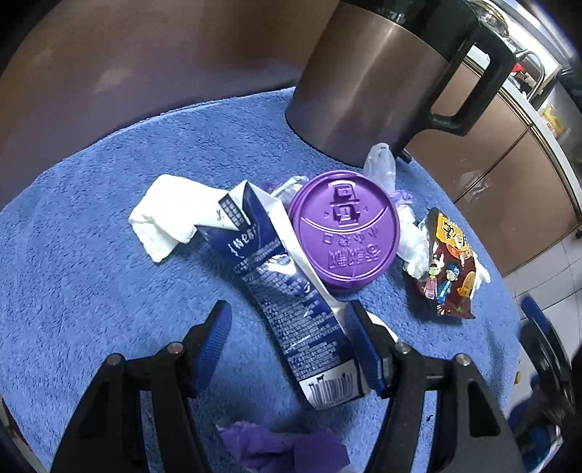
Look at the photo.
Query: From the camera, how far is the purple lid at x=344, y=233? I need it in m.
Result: The distance between the camera and the purple lid at x=344, y=233 comes out to 0.133 metres.
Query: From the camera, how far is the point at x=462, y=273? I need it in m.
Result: The distance between the camera and the point at x=462, y=273 comes out to 0.157 metres.
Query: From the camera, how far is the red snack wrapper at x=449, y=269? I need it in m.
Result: The distance between the camera and the red snack wrapper at x=449, y=269 comes out to 0.157 metres.
